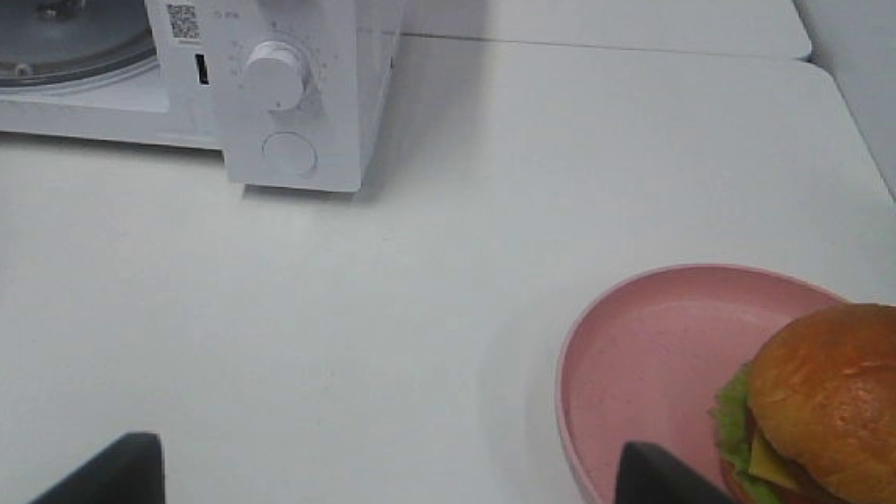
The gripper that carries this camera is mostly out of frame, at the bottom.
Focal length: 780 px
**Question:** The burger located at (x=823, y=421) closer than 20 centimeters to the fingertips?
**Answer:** nope

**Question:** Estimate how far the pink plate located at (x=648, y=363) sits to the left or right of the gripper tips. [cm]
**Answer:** 14.6 centimeters right

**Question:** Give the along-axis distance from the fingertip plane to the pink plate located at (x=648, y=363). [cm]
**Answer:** around 28.8 centimeters

